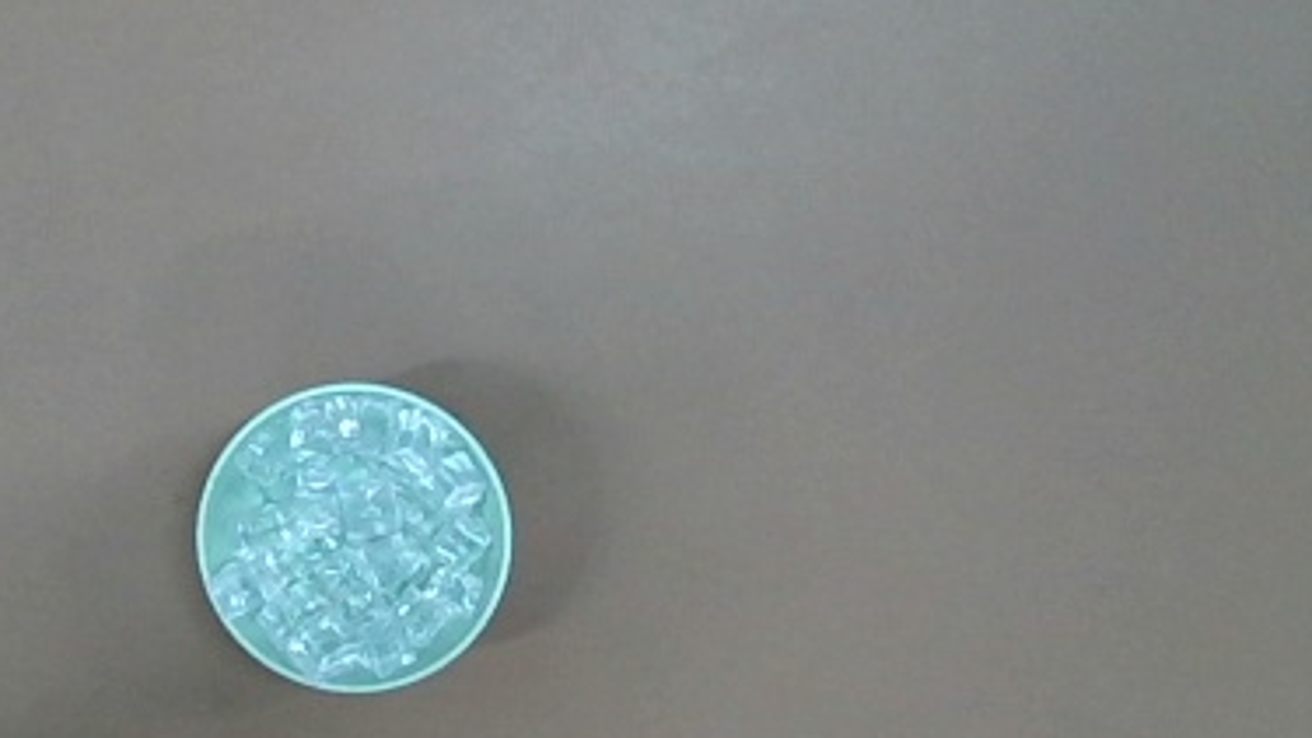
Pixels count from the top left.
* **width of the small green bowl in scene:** 13.5 cm
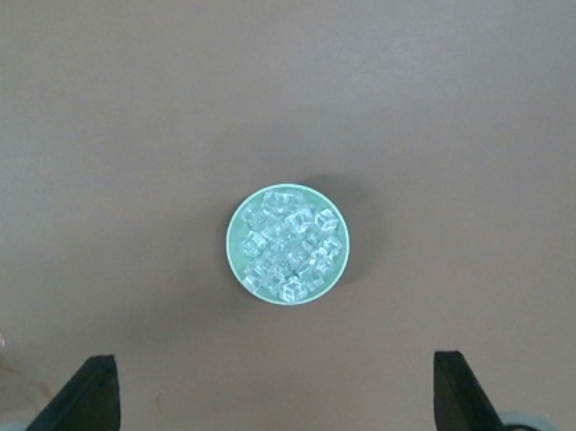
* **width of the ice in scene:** 11.3 cm
